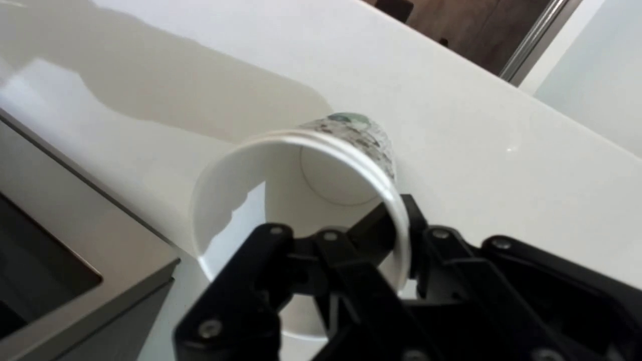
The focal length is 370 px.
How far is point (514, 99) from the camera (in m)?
0.246
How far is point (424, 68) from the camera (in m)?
0.259
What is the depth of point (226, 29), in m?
0.302
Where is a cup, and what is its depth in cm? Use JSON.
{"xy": [262, 179], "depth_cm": 20.6}
